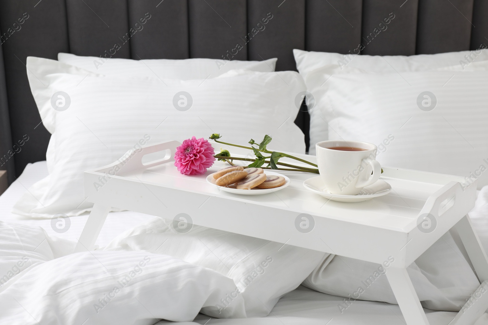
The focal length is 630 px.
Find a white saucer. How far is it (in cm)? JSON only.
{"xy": [359, 197], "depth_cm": 104.4}
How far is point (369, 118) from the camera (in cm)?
155.3
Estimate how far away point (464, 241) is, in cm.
112.3
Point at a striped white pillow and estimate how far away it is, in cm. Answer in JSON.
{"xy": [148, 121], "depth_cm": 150.5}
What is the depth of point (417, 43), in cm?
198.3
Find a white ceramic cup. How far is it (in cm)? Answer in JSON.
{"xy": [347, 166], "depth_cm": 105.3}
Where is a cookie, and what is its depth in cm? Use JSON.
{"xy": [227, 171], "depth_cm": 113.9}
